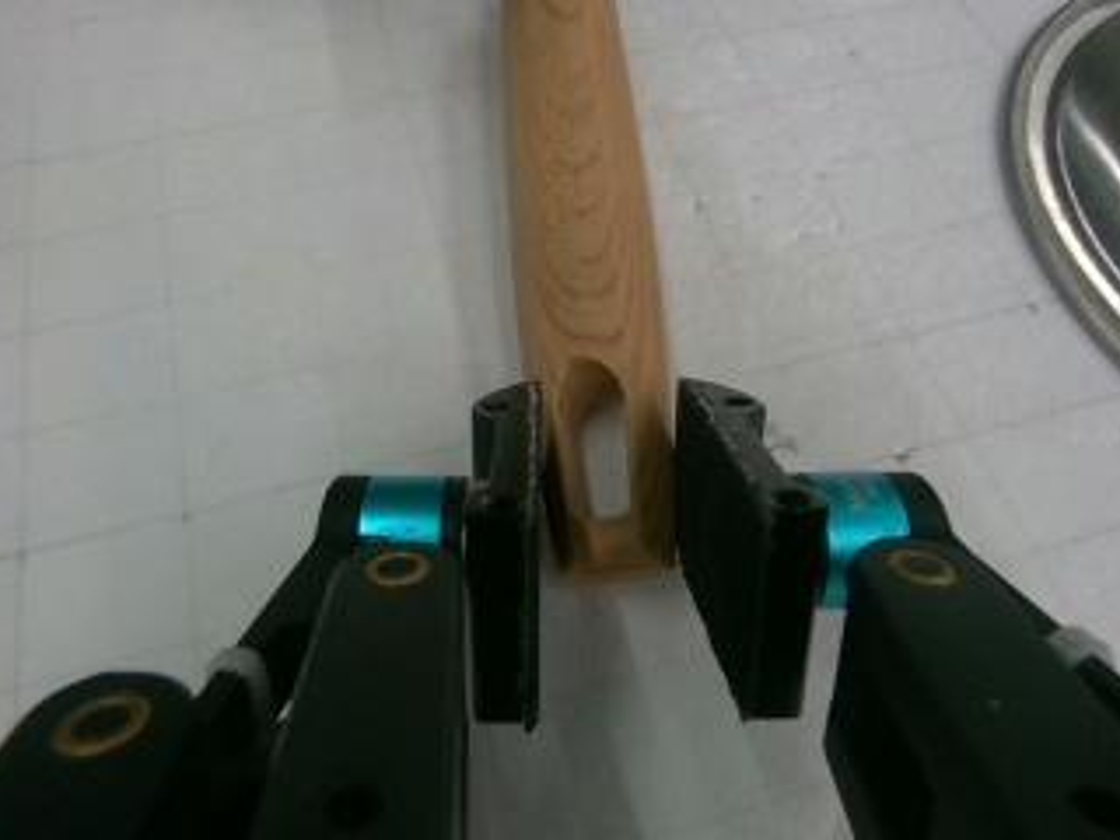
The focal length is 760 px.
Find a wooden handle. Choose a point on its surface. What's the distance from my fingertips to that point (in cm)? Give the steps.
Where the fingertips would meet: pixel (591, 463), depth ≈ 11.2 cm
Wooden handle: pixel (589, 320), depth ≈ 10.2 cm
Forward = object depth - fingertip depth = 10.2 - 11.2 = -1.0 cm
Right of the fingertips ≈ -0.1 cm
Down from the fingertips ≈ -2.0 cm
Distance = √(forward² + right² + down²) = √((-1.0)² + (-0.1)² + (-2.0)²) = 2.2 cm
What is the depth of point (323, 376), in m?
0.125
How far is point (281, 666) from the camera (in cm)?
6.8
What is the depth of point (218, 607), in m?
0.108
